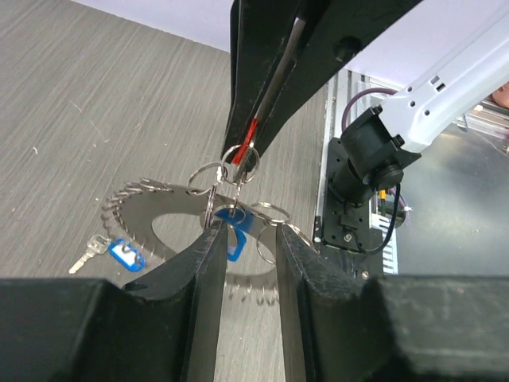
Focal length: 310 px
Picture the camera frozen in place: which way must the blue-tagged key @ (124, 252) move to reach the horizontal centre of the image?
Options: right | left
right

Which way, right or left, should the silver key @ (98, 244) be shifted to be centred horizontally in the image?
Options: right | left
right

